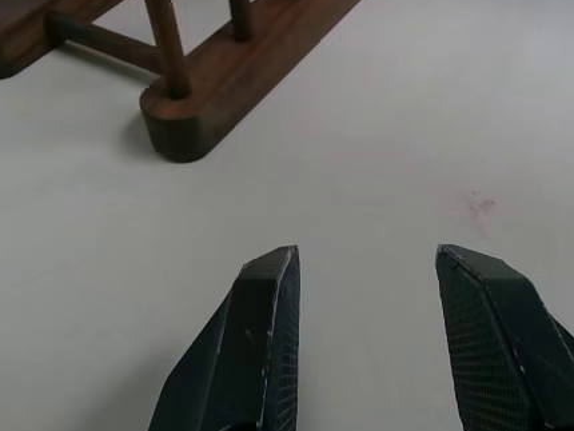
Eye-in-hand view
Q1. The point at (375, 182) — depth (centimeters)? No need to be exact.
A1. Approximately 18 centimeters.

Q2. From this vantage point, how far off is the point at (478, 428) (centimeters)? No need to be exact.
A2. About 8 centimeters.

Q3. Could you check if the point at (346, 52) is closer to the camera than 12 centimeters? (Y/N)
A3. N.

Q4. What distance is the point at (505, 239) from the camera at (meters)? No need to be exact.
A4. Estimated at 0.16 meters.

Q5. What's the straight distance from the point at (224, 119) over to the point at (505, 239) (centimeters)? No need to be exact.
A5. I get 10 centimeters.

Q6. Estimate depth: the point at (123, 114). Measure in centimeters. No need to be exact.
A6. Roughly 21 centimeters from the viewpoint.

